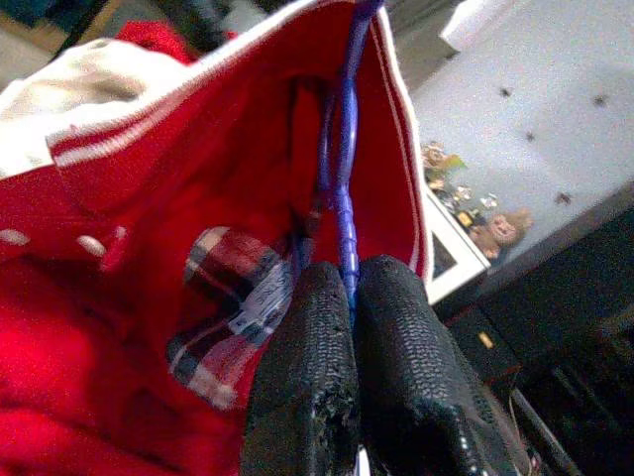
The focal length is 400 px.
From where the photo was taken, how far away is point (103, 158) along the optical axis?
0.100 m

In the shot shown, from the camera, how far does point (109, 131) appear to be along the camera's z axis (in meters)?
0.096

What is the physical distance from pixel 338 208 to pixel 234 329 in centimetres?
9.8

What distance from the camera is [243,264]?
186 millimetres

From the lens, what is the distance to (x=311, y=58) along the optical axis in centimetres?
11.4

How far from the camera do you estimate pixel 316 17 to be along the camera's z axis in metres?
0.099

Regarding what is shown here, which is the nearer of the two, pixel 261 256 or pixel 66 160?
pixel 66 160

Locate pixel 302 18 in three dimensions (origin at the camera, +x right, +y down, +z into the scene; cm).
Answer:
(-0.3, -5.2, 9.7)

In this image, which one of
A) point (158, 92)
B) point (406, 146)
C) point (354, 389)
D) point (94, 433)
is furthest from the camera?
point (94, 433)

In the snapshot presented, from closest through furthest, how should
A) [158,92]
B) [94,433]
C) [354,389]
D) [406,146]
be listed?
[354,389], [158,92], [406,146], [94,433]

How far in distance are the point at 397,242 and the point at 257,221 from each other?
76mm

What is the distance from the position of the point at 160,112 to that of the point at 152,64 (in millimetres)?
369

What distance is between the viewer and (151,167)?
0.373 feet

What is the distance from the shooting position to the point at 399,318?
2.68 inches

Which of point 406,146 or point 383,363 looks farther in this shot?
point 406,146

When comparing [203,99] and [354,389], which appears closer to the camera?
[354,389]

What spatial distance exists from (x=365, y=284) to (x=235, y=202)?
0.360 ft

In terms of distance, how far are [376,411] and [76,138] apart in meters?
0.090

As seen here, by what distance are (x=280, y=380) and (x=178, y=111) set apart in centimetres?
7.0

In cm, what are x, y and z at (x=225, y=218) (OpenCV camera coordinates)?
(-4.1, -0.7, 18.3)

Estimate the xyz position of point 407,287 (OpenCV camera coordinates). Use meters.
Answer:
(0.017, 0.010, 0.076)

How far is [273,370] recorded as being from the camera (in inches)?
2.50

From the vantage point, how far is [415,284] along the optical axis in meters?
0.078
